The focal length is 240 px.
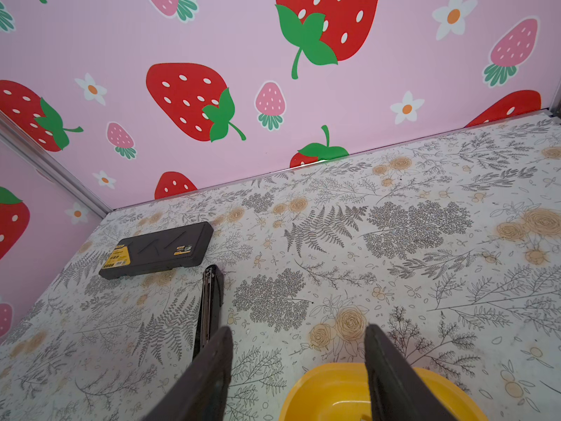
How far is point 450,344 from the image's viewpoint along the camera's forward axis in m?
0.243

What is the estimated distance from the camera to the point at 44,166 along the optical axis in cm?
69.5

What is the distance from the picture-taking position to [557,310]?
0.224 meters

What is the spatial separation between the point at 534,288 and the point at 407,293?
132 millimetres

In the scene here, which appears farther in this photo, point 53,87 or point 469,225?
point 53,87

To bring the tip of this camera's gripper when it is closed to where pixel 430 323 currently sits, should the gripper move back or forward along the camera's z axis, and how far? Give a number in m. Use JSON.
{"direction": "forward", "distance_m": 0.167}

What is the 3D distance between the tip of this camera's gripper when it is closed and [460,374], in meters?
0.241

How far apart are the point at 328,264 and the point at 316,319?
79 millimetres

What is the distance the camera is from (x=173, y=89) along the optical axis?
1.726 feet

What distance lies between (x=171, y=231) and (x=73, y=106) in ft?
1.218

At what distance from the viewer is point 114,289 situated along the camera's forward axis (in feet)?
1.717

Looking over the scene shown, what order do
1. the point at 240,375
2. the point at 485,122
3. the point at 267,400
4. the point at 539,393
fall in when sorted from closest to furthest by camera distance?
the point at 539,393 < the point at 267,400 < the point at 240,375 < the point at 485,122

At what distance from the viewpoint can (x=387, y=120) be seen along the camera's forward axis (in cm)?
48.7

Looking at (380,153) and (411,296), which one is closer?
(411,296)

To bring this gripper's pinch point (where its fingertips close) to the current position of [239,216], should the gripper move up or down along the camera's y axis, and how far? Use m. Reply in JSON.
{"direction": "up", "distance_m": 0.036}

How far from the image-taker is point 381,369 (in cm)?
7.4

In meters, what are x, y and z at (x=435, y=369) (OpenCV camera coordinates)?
(0.162, 0.154, 0.236)

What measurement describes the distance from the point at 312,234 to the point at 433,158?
10.55 inches

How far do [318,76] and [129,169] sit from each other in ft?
1.872

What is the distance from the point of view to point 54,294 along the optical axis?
594 millimetres

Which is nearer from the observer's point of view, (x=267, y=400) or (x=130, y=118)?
(x=267, y=400)

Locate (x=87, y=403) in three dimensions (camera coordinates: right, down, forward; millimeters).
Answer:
(-279, 262, 373)

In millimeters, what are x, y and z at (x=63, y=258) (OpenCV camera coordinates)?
(-609, 127, 722)

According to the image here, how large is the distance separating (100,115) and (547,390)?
859 millimetres

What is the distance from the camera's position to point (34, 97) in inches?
23.10

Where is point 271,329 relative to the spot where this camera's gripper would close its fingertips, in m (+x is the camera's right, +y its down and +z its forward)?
(-0.018, 0.106, 0.239)

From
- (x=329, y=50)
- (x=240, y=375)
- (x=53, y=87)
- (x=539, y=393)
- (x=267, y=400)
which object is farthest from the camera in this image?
(x=53, y=87)
